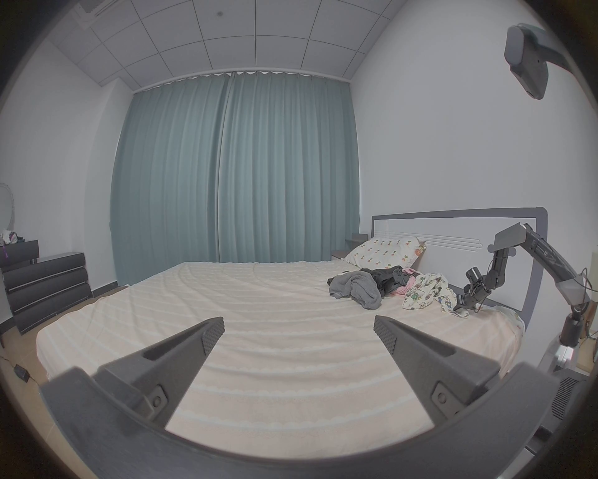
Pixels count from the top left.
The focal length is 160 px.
Prompt: Tell me how far into the scene the spot at pixel (219, 118) sits, measured from the camera.
Response: approximately 154.4 cm

Prompt: Tell me how far into the scene the spot at pixel (421, 299) sits, measured from the camera.
Response: approximately 61.2 cm

Prompt: Tell me how far into the scene the spot at pixel (380, 346) sits, measured from the camera.
Response: approximately 39.3 cm

Prompt: Tell me how far into the scene the spot at pixel (329, 199) sits, measured from the camera.
Response: approximately 188.6 cm

Prompt: Tell me how far into the scene the spot at pixel (441, 234) sits, measured from the camera.
Response: approximately 78.2 cm

Prompt: Tell me how far into the scene the spot at pixel (377, 211) sits, measured from the camera.
Response: approximately 155.0 cm

